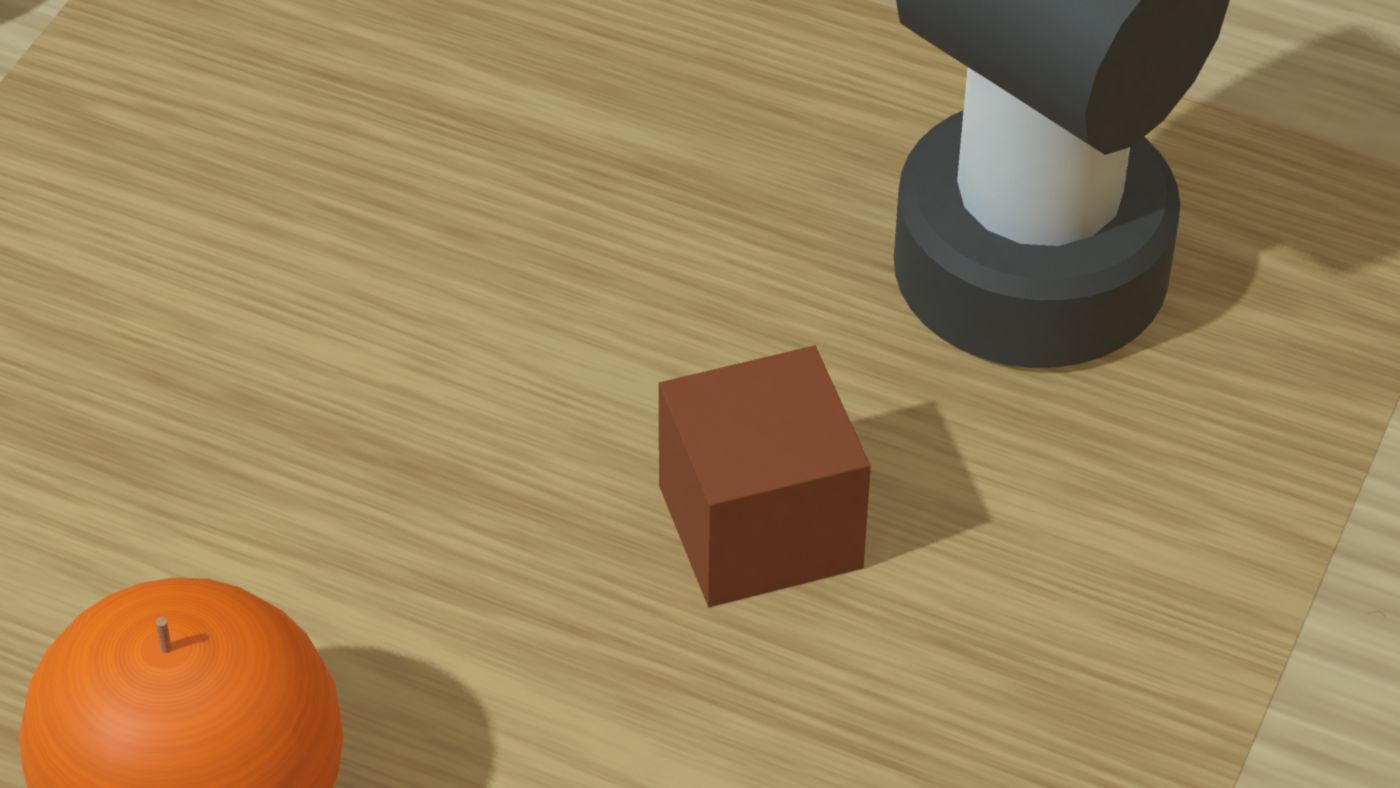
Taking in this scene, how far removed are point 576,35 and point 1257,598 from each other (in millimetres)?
273

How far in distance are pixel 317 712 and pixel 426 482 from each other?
0.12m

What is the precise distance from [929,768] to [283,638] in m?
0.16

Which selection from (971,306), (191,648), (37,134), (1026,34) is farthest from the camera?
(37,134)

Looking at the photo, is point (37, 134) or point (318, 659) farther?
point (37, 134)

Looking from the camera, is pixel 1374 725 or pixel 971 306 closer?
pixel 1374 725

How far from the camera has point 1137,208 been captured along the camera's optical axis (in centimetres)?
93.4

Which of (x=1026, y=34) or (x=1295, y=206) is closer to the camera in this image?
(x=1026, y=34)

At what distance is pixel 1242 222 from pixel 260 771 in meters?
0.34

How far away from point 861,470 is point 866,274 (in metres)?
0.11

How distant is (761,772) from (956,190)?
6.95 inches

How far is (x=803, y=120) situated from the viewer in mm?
1004

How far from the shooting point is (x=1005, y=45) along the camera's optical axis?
868mm

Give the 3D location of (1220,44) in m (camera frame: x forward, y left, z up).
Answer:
(1.027, -0.153, 0.103)

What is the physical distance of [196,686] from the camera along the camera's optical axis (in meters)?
0.79

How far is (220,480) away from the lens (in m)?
0.92

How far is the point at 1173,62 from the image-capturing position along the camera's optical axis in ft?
2.89

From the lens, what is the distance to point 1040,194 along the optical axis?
91.1cm

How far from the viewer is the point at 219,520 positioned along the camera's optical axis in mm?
907

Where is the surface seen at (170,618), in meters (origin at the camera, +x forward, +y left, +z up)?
(0.801, 0.121, -0.051)

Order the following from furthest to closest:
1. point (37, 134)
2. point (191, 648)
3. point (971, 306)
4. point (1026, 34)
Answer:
point (37, 134), point (971, 306), point (1026, 34), point (191, 648)

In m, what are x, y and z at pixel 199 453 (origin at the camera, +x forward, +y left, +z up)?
(0.922, 0.132, -0.016)

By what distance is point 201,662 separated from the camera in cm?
79.3
